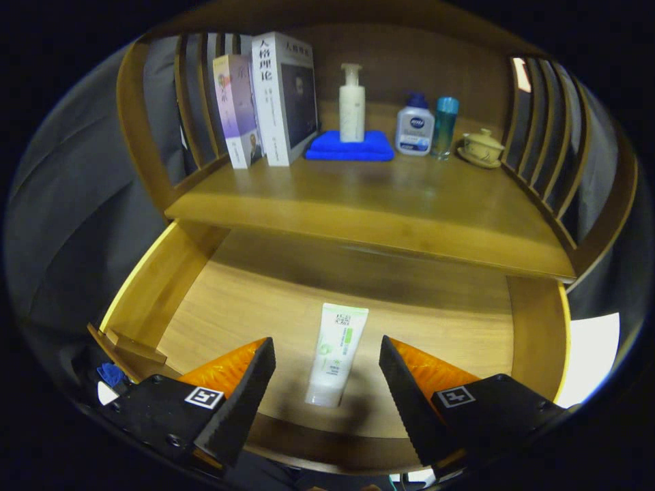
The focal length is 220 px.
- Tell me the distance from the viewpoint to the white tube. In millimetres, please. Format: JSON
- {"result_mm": 223}
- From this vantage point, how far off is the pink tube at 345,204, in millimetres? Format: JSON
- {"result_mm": null}
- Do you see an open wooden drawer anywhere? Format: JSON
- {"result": true}
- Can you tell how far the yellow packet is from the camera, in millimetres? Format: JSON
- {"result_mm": null}
